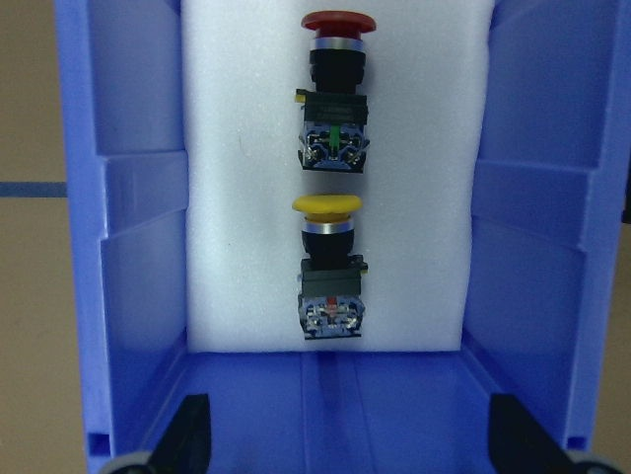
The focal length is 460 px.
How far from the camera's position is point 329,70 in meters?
0.222

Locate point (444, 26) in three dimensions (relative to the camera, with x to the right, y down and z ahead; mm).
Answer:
(67, -113, 245)

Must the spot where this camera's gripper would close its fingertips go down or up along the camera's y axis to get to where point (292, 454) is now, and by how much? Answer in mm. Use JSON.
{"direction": "down", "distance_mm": 39}

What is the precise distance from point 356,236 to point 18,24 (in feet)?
0.753

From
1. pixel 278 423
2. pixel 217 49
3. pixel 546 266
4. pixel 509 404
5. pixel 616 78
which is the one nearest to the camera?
pixel 509 404

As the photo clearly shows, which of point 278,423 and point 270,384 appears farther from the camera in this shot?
point 270,384

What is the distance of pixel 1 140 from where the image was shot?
0.897 ft

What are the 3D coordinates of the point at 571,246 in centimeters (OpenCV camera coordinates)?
(9.8, 0.4, 17.7)

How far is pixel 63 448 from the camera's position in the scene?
30.4 cm

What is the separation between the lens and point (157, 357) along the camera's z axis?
0.732 ft

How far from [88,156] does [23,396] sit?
0.222 metres

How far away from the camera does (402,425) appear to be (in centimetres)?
22.6

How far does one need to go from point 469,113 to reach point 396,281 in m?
0.105

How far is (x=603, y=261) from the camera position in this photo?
0.170m

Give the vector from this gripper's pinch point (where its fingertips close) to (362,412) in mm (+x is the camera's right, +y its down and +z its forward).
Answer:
(10, 32, 73)

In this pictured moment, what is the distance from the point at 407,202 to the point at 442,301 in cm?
6.5

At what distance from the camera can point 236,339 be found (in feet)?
0.899

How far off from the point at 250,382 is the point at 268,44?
183 mm

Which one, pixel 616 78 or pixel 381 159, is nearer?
pixel 616 78

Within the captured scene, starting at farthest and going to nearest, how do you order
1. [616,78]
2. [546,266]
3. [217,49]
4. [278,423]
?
1. [217,49]
2. [278,423]
3. [546,266]
4. [616,78]

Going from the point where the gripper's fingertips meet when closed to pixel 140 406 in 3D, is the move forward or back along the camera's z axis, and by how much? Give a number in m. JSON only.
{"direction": "forward", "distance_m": 0.038}

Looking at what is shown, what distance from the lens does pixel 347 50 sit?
0.219 meters

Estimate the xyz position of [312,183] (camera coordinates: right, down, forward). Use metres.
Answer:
(-0.004, -0.030, 0.257)

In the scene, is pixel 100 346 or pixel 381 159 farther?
pixel 381 159

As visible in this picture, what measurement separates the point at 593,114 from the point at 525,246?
0.221 feet

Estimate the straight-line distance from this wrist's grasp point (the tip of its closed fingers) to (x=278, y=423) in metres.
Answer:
0.077

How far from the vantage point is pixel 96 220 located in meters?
0.160
